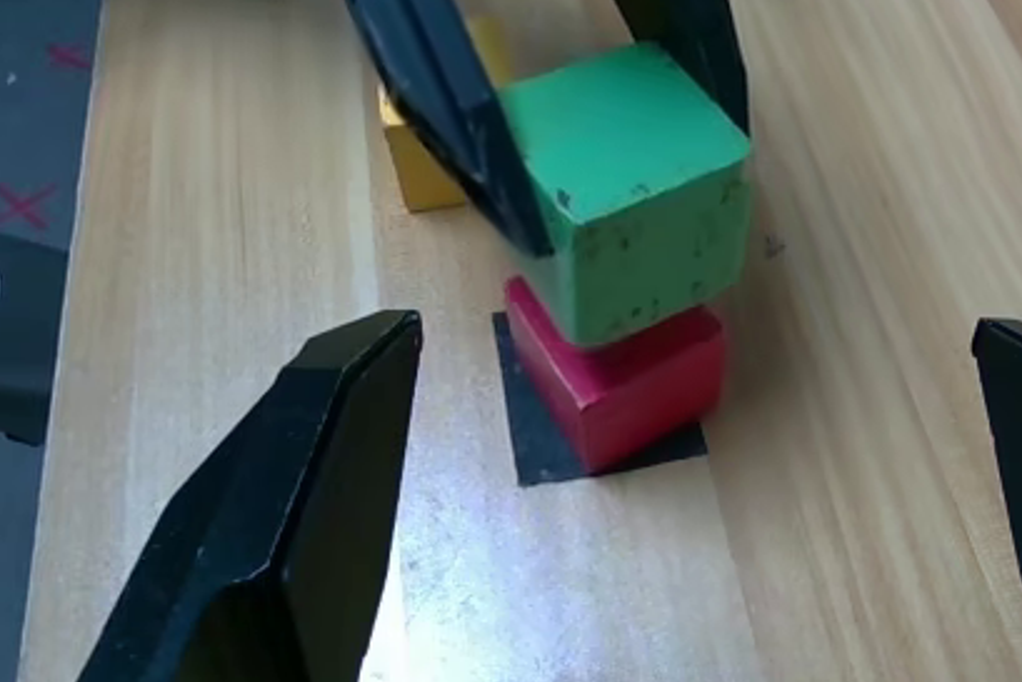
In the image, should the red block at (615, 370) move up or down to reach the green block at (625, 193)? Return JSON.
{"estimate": "up"}

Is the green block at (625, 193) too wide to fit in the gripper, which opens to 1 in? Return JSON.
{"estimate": true}

